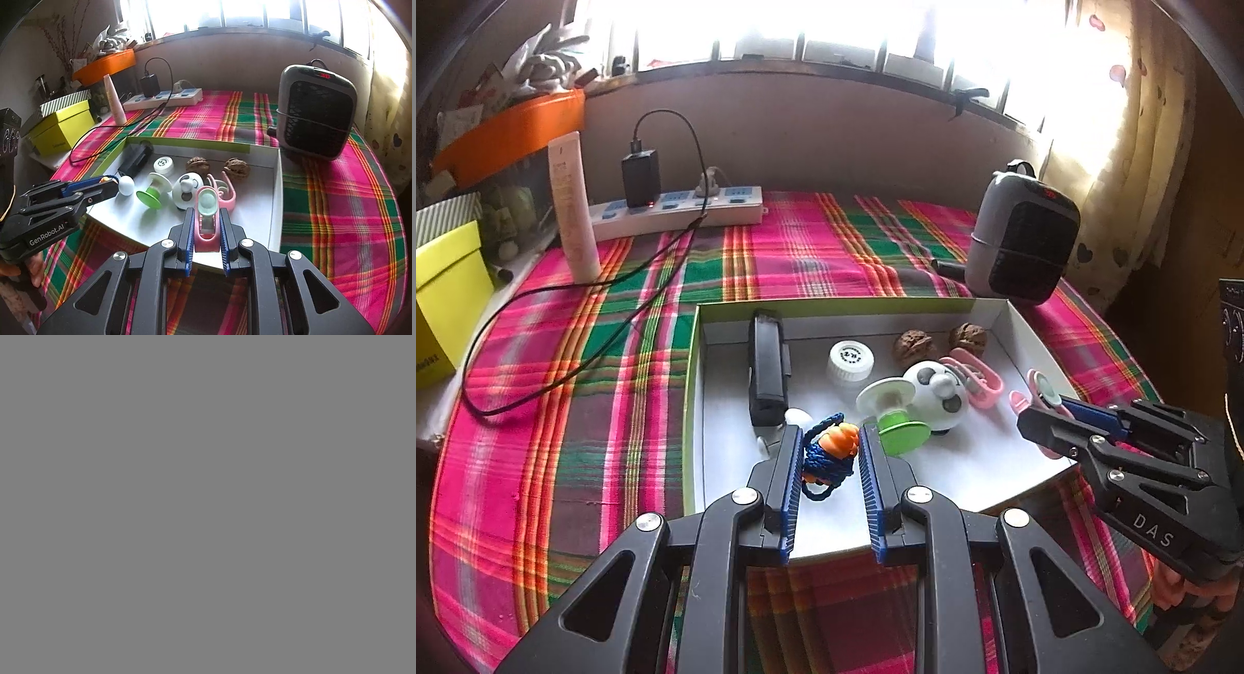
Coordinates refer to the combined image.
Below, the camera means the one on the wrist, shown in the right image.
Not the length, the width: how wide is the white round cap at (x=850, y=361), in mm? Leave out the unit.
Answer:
26
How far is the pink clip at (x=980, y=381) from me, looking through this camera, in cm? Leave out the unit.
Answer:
19.0
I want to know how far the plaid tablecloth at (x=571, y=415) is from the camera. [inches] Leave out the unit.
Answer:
5.9
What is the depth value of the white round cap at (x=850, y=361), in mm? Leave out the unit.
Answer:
185
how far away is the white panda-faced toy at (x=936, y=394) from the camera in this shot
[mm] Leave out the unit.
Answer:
177
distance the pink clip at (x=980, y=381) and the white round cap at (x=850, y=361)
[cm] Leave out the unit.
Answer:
8.6
